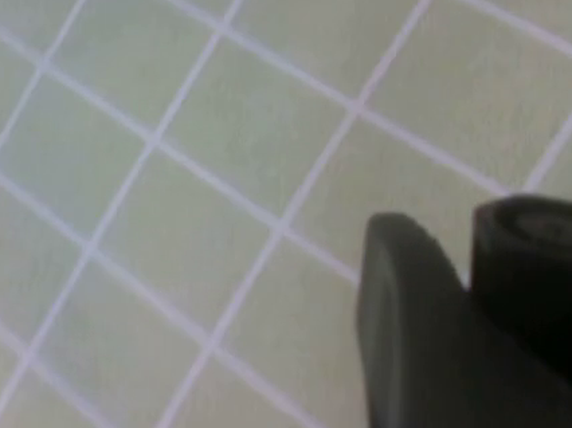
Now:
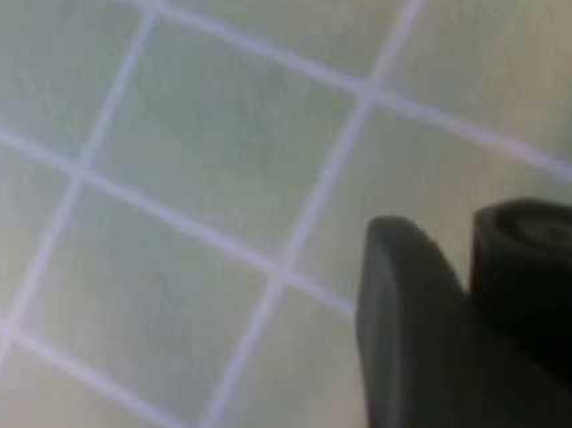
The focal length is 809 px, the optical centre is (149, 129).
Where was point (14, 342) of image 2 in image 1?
[281, 230]
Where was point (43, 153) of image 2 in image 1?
[325, 89]
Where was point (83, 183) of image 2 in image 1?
[357, 115]
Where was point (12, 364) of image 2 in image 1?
[278, 246]
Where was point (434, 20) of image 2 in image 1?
out of view
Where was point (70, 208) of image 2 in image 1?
[343, 133]
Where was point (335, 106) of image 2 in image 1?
out of view
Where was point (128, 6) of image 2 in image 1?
out of view
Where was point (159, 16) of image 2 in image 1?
out of view
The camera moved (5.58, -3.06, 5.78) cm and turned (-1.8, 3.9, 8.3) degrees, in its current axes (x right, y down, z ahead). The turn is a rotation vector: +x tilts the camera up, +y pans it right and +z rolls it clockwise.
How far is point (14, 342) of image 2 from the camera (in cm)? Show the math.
Same point in image 1: (281, 230)
Lens distortion: small
Without the rotation = (281, 230) rotated by (1.8, -3.9, -8.3) degrees = (236, 188)
Shift in x = 236 - 14 = 222 px
Pixels from centre = 236 - 149 = 87 px
Depth = (focal length × move right - pixels from centre × move ahead) / shift = (809 × 5.58 - 87 × 5.78) / 222 = (4514.22 - 502.86) / 222 = 4011.36 / 222 = 18.1 cm
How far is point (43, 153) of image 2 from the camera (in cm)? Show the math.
Same point in image 1: (325, 89)
Lens distortion: small
Without the rotation = (325, 89) rotated by (1.8, -3.9, -8.3) degrees = (259, 43)
Shift in x = 259 - 43 = 216 px
Pixels from centre = 259 - 149 = 110 px
Depth = (focal length × move right - pixels from centre × move ahead) / shift = (809 × 5.58 - 110 × 5.78) / 216 = (4514.22 - 635.8) / 216 = 3878.42 / 216 = 18.0 cm
